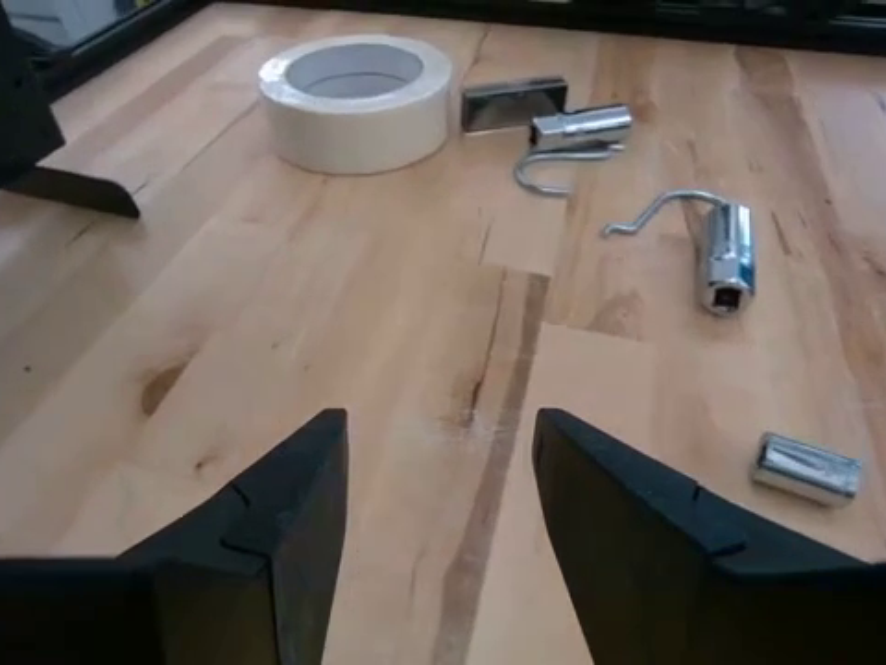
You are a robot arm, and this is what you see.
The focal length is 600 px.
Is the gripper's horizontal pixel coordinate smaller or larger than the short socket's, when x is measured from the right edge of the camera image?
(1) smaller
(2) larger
(2)

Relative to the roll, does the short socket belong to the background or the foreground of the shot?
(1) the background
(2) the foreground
(2)

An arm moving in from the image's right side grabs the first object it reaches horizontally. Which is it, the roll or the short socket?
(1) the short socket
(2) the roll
(1)

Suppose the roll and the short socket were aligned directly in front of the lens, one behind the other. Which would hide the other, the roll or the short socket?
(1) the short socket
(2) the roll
(1)

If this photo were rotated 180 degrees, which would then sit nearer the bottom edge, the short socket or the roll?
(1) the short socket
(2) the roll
(2)

